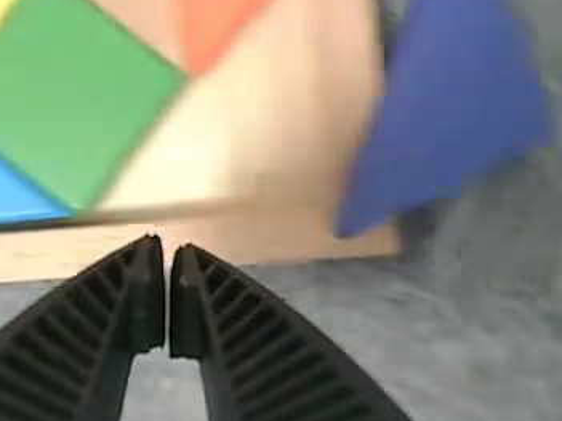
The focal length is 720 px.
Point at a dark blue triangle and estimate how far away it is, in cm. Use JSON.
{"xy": [453, 85], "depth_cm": 14.4}
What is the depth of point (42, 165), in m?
0.153
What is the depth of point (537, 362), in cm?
14.7
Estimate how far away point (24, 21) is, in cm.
15.2
